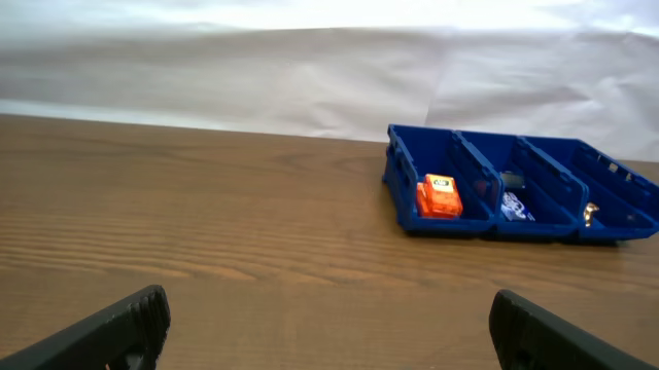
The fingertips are 16.8 centimeters off the tabletop.
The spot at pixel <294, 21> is 19.2 centimeters above the tabletop.
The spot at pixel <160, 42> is 14.5 centimeters above the tabletop.
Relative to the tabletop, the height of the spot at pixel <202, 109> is 3.7 centimeters.
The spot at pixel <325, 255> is 0.0 centimeters above the tabletop.
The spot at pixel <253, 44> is 15.3 centimeters above the tabletop.
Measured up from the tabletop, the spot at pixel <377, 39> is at 17.8 centimeters.
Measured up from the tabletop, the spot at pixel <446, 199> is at 4.4 centimeters.
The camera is 24.9 centimeters above the tabletop.
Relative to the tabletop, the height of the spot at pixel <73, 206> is 0.0 centimeters.
